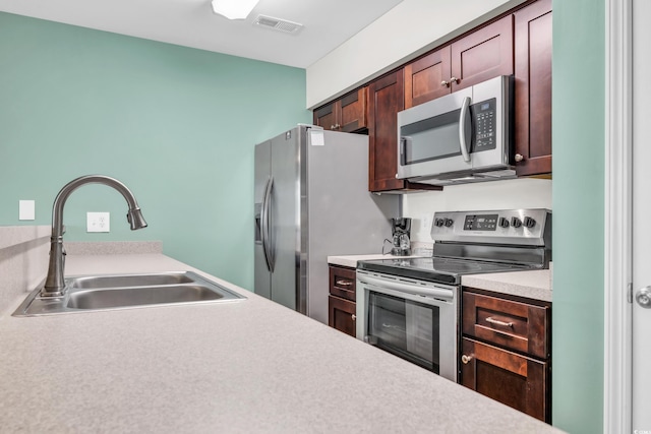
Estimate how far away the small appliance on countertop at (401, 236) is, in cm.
294.9
